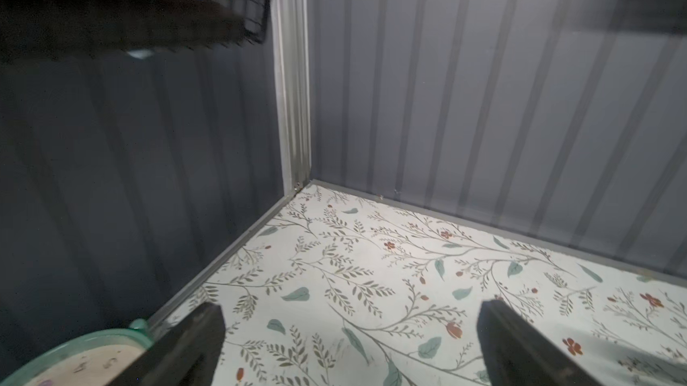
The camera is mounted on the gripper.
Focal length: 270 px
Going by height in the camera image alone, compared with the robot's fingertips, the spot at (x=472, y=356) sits lower.
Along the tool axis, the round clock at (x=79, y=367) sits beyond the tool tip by 2.5 inches.
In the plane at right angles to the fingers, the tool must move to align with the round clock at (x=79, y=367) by 8.6 inches left and 6.0 inches down.
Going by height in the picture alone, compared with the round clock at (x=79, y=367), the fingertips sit higher.
